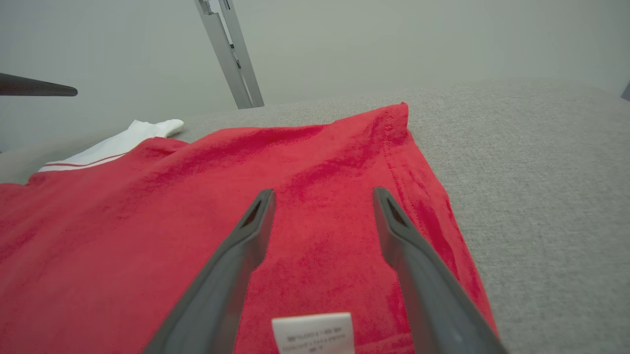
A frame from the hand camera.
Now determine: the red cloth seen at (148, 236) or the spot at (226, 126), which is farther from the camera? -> The spot at (226, 126).
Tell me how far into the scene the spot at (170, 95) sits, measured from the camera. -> 66.3 cm.
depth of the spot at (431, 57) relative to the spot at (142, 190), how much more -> 35.0 cm.
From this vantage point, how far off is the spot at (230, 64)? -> 60.1 cm.
